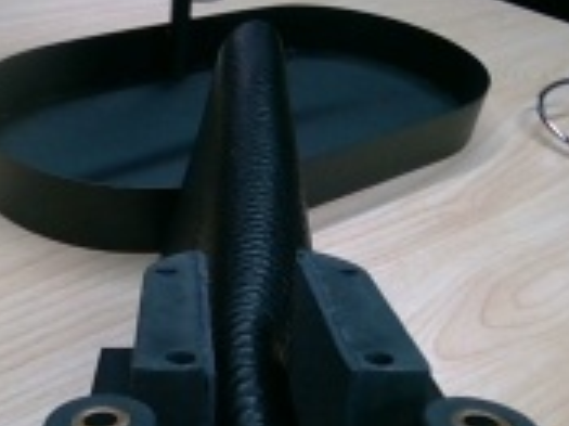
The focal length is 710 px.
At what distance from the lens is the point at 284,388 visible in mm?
101

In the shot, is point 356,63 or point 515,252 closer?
point 515,252

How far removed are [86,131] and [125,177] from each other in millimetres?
47

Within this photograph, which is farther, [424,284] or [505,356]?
[424,284]

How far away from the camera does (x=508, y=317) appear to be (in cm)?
28.4

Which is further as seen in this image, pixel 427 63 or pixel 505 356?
pixel 427 63

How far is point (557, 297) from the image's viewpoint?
300mm

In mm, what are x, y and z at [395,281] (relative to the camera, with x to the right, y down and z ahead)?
(43, 28, 292)

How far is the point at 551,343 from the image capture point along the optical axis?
274 millimetres

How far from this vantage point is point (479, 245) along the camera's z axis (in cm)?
32.4

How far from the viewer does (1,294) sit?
24.2 centimetres

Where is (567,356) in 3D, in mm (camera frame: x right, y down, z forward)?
(101, 53, 269)

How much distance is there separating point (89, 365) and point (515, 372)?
14.8cm

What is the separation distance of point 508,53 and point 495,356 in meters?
0.34

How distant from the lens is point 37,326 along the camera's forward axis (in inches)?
9.16

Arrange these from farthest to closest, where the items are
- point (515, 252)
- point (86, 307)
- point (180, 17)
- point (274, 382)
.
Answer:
point (180, 17), point (515, 252), point (86, 307), point (274, 382)

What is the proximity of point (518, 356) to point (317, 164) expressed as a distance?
0.11m

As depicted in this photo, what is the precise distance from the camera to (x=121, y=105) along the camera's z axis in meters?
0.38

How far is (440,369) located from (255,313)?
15.0cm

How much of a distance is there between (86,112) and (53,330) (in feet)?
0.55

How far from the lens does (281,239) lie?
0.15 m

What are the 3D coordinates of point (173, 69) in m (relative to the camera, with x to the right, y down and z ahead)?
(-0.065, -0.083, 0.414)

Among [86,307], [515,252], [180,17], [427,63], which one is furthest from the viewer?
[427,63]
